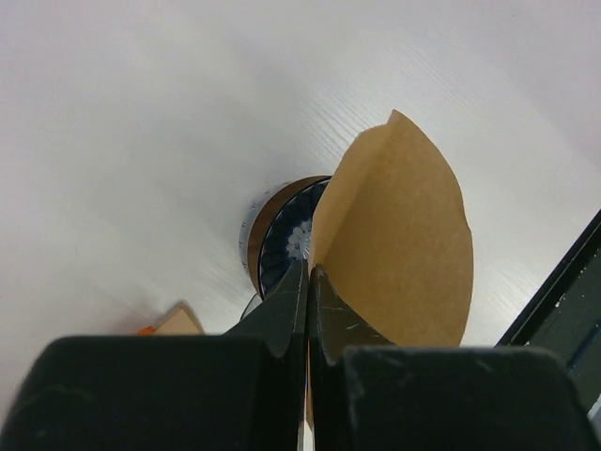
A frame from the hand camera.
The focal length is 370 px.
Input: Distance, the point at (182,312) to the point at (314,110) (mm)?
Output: 215
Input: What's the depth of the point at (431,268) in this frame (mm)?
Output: 170
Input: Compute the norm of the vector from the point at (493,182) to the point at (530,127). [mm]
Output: 71
